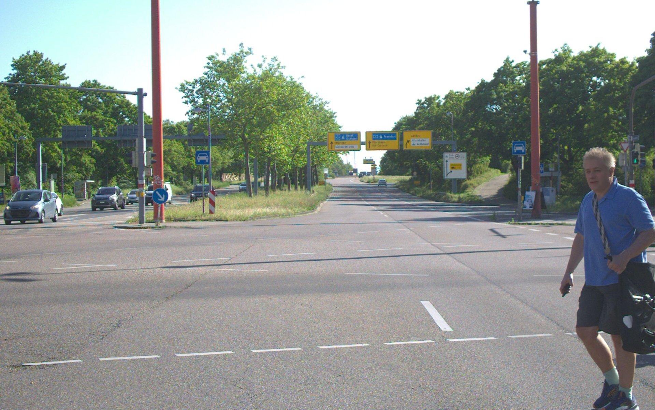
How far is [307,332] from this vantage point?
12.5 meters

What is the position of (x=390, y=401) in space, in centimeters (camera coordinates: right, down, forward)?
(48, 146, 860)

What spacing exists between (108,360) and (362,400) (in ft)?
9.66

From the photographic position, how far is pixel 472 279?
19.1 metres

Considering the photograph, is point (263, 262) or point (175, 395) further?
point (263, 262)

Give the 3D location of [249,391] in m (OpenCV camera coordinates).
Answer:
(-0.58, 1.46, 9.04)

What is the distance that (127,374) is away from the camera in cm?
971

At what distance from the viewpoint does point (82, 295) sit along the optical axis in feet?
54.2

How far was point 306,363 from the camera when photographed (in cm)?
1056

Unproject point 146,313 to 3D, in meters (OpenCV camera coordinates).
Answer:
(-2.16, 1.35, 14.16)

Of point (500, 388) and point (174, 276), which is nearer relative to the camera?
point (500, 388)

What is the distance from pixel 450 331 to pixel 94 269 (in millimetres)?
10351

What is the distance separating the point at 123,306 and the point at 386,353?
4.94 meters

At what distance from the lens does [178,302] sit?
15629mm

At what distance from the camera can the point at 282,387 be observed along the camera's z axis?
9171mm

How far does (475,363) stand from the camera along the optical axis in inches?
414

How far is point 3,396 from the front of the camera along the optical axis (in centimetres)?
891

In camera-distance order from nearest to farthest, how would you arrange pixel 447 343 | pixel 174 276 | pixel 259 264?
pixel 447 343
pixel 174 276
pixel 259 264

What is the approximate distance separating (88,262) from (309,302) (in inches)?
355

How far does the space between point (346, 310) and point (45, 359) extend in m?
4.78

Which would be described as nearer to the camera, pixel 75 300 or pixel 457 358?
pixel 457 358

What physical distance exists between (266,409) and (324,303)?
727 centimetres

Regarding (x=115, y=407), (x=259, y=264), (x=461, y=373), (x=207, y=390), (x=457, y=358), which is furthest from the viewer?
(x=259, y=264)
